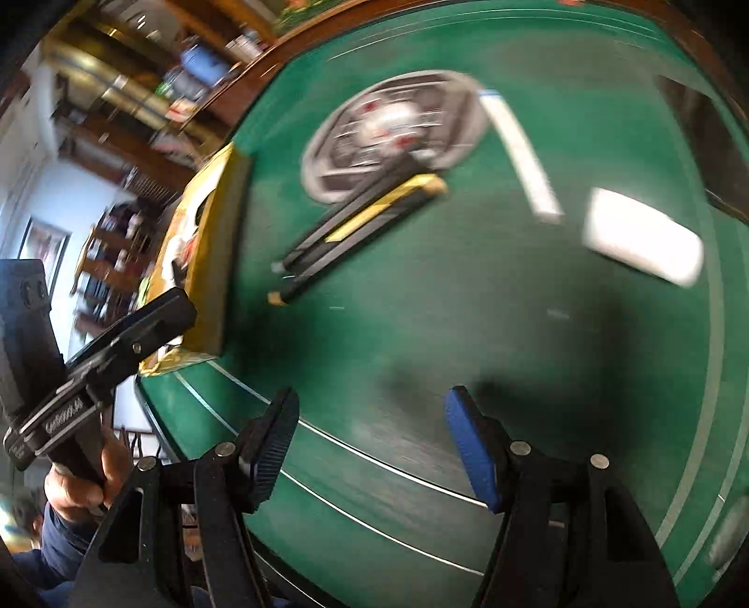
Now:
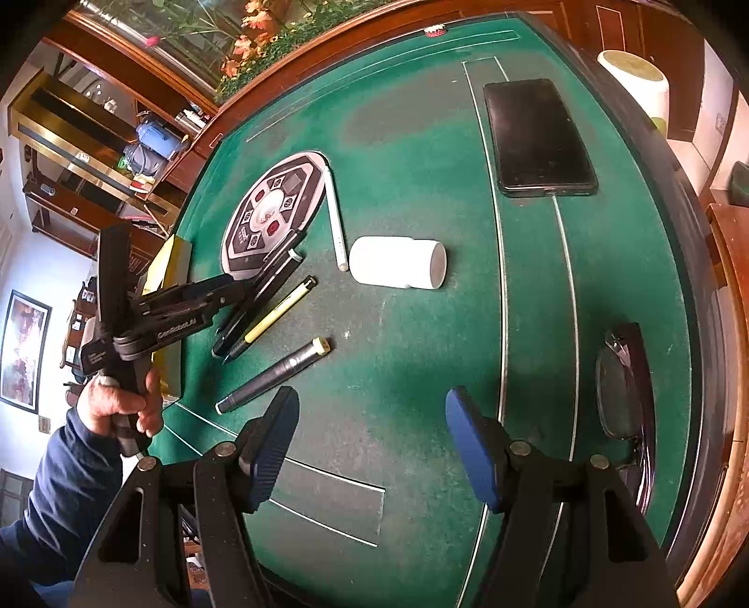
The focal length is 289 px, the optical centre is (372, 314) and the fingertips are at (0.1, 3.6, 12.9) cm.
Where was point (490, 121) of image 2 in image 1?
[675, 115]
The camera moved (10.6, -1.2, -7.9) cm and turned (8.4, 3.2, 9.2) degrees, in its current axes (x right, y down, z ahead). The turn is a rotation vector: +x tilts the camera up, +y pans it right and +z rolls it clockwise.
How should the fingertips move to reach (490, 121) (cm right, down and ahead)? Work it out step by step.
Same point in image 1: (675, 115)
Lens distortion: too large to triangulate
Depth by eye: about 19.7 cm
Right of the camera: about 10.4 cm
Down from the camera: about -17.1 cm
From the fingertips = (right, down, depth) - fingertips = (10.4, -17.1, 19.7) - (0.1, 3.6, 12.9) = (10.3, -20.7, 6.8) cm
Would closing now pinch that exact spot? no
